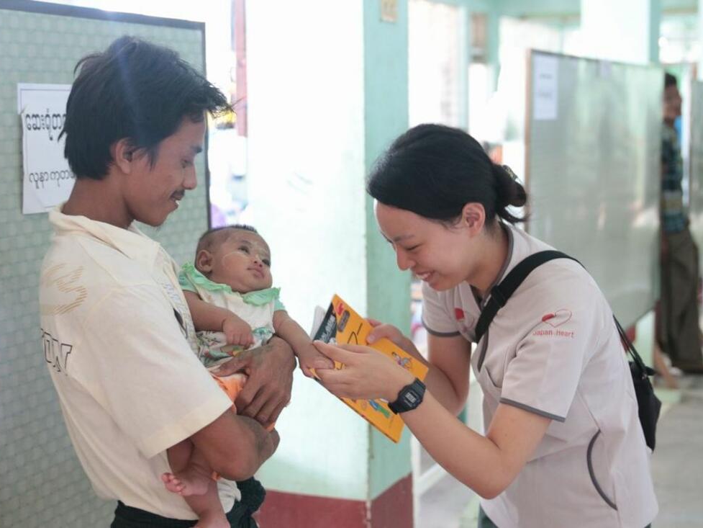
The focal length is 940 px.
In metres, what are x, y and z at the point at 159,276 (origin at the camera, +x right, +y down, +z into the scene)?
(-0.28, 0.02, 1.36)

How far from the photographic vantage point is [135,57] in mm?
1310

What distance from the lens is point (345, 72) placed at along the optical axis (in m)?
2.81

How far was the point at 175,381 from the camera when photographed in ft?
3.97

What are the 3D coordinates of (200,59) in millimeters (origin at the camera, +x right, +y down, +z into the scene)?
(-358, -484, 2228)

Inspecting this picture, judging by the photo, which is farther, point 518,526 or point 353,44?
point 353,44

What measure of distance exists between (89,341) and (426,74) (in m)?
12.2

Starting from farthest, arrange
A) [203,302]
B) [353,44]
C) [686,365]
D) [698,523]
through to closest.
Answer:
[686,365] > [698,523] > [353,44] > [203,302]

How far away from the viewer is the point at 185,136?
4.47 ft

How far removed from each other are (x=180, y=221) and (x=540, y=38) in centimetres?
1400

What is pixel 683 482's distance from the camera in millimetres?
4180

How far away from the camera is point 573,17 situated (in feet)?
48.3

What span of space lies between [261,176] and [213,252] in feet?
4.38

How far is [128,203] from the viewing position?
1363mm

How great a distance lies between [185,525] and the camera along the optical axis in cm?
140

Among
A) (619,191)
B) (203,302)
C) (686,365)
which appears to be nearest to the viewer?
(203,302)

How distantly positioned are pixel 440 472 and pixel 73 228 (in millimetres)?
3181

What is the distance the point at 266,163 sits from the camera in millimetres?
2992

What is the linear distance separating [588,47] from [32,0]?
15.1ft

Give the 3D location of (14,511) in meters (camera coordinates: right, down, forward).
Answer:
(-0.64, 0.47, 1.79)

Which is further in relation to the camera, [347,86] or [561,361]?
[347,86]

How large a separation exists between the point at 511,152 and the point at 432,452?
190 cm

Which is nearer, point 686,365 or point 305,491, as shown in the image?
point 305,491
